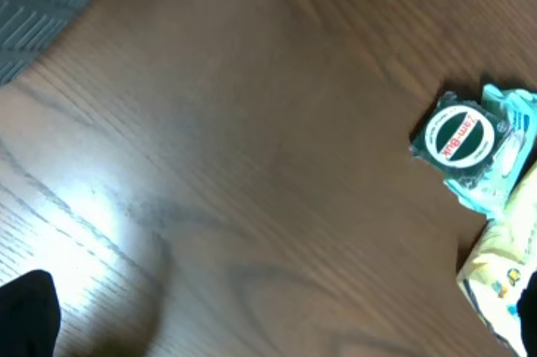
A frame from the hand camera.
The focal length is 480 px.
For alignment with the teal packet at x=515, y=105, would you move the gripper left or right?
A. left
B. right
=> B.
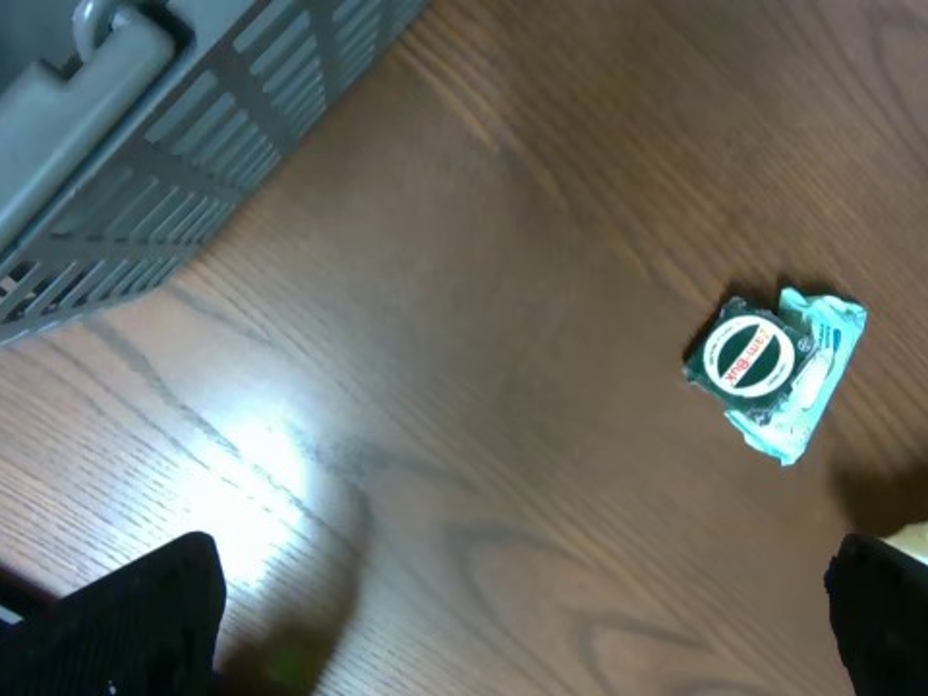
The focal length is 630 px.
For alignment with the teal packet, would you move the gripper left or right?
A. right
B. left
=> A.
